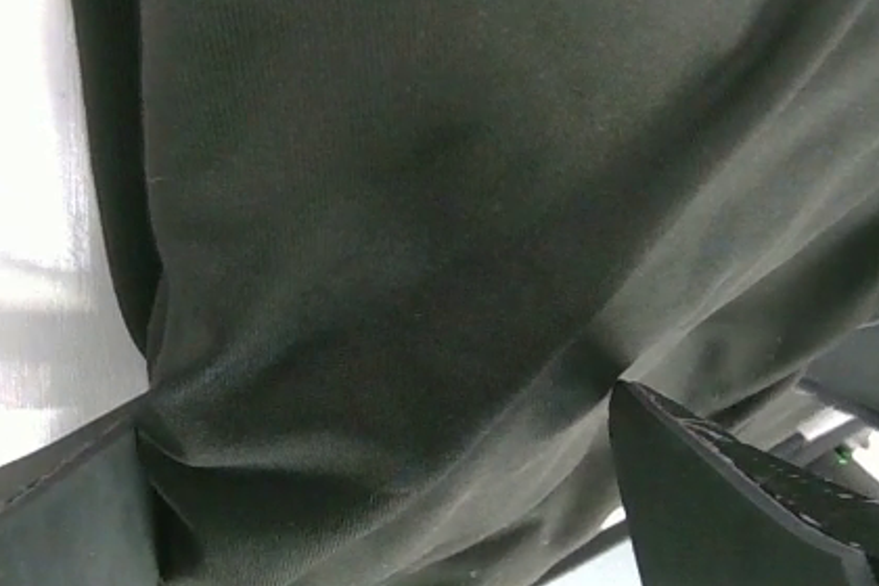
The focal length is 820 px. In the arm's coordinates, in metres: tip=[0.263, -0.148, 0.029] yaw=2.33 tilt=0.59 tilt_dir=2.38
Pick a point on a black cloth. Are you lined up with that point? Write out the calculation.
Black cloth: at (526, 166)
Going straight down, the gripper lands at: (393, 400)
Offset right in the image ≈ 0.021 m
Offset up in the image ≈ 0.048 m
Image right, in the arm's axes = (cos(yaw), sin(yaw)) = (cos(2.33), sin(2.33)) = (-0.688, 0.725)
Image up, in the arm's axes = (-sin(yaw), cos(yaw)) = (-0.725, -0.688)
Move = offset right · image right + offset up · image up = 0.021 · (-0.688, 0.725) + 0.048 · (-0.725, -0.688) = (-0.049, -0.018) m
Target = tip + move = (0.263, -0.148) + (-0.049, -0.018) = (0.214, -0.166) m
Distance to move = √((-0.049)² + (-0.018)²) = 0.052 m
Lined up (within 0.02 m)? 0.052 ≥ 0.02, so no
